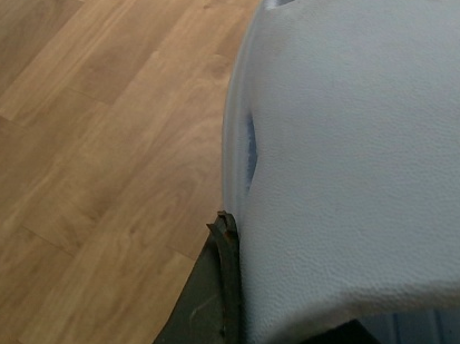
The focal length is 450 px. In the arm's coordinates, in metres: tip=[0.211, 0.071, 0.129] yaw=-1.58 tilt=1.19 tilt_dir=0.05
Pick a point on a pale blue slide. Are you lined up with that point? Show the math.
Pale blue slide: at (402, 136)
Where the gripper would land if it went straight down: (239, 224)
Offset right in the picture ~ 0.026 m
Offset up in the picture ~ -0.005 m, ignoring height (the point only appears above the landing spot because of the viewpoint)
Picture right, in the arm's axes = (cos(yaw), sin(yaw)) = (cos(-1.58), sin(-1.58)) = (-0.009, -1.000)
Picture up, in the arm's axes = (-sin(yaw), cos(yaw)) = (1.000, -0.009)
Move = offset right * picture right + offset up * picture up = 0.026 * (-0.009, -1.000) + (-0.005) * (1.000, -0.009) = (-0.005, -0.026) m
Target = tip + move = (0.211, 0.071) + (-0.005, -0.026) = (0.206, 0.045) m
Distance to move = sqrt((-0.005)**2 + (-0.026)**2) = 0.026 m
Lined up (within 0.02 m)? 0.026 >= 0.02, so no
